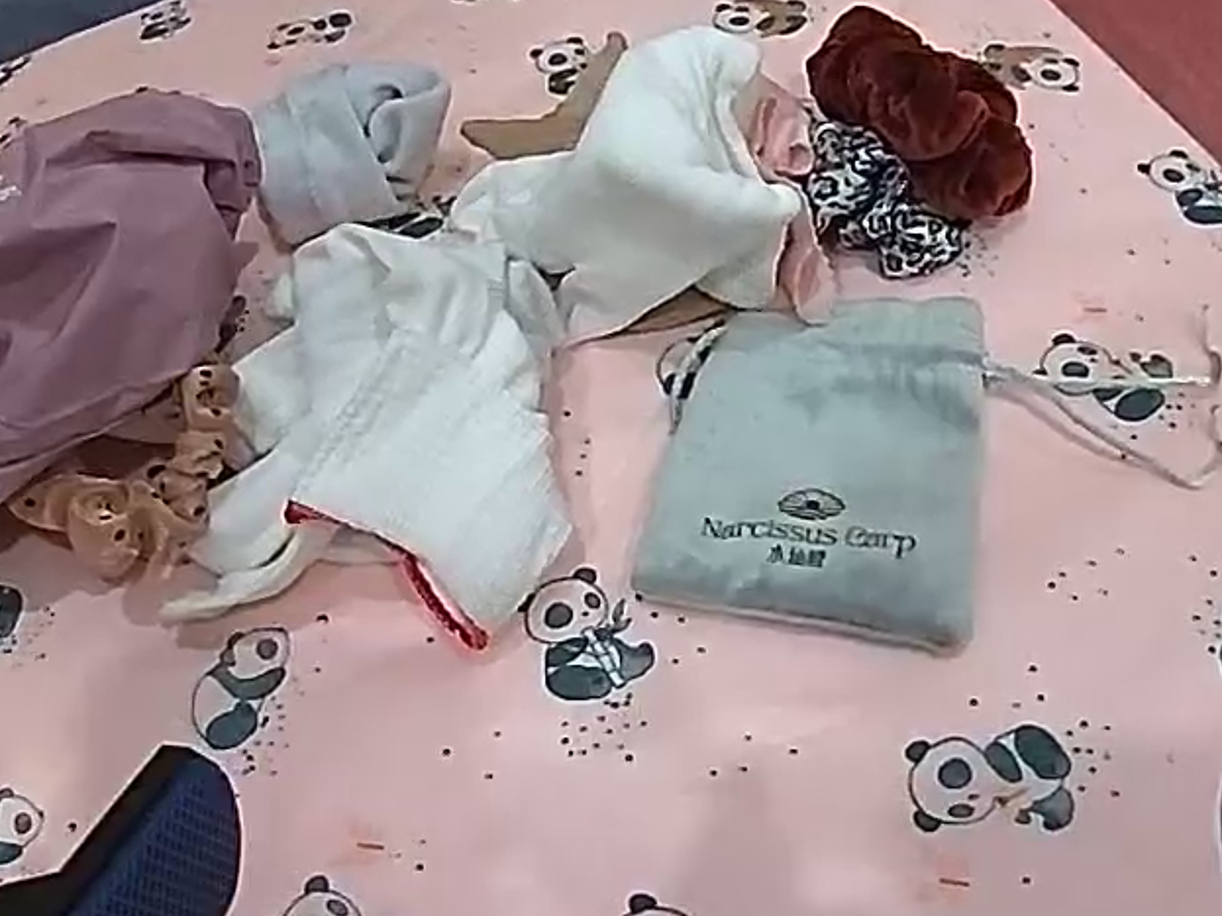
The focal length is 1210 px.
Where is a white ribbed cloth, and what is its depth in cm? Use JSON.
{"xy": [414, 430], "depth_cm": 26.0}
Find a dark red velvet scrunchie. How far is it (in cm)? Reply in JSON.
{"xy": [922, 95], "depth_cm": 31.3}
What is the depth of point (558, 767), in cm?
24.5
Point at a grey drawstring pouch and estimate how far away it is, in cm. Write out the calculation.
Position in the image: (822, 477)
Opposite edges: (661, 455), (982, 477)
Apparent span = √((982 - 661)² + (477 - 455)²) = 322 px
Actual span ≈ 7.5 cm
Depth = focal length × actual span / apparent span = 1210 × 7.5 / 322 = 28.2 cm
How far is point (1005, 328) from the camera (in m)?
0.316
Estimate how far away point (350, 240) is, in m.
0.263
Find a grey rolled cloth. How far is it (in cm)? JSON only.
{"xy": [344, 138], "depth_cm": 34.1}
